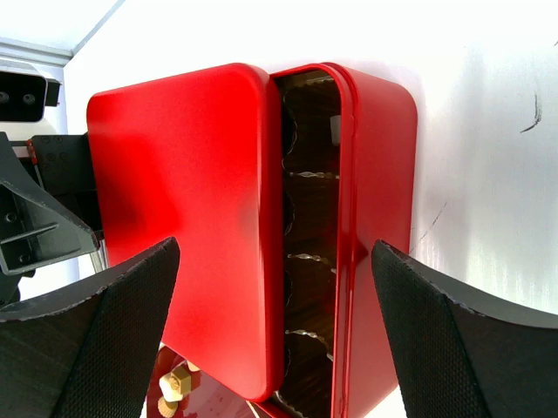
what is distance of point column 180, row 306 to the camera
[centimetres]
20.4 centimetres

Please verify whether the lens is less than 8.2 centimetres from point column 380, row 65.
nope

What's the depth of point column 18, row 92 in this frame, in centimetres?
26.5 centimetres

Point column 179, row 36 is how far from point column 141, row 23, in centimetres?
10.4 centimetres

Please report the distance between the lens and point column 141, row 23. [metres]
0.409 metres

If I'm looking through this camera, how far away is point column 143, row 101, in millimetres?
194 millimetres

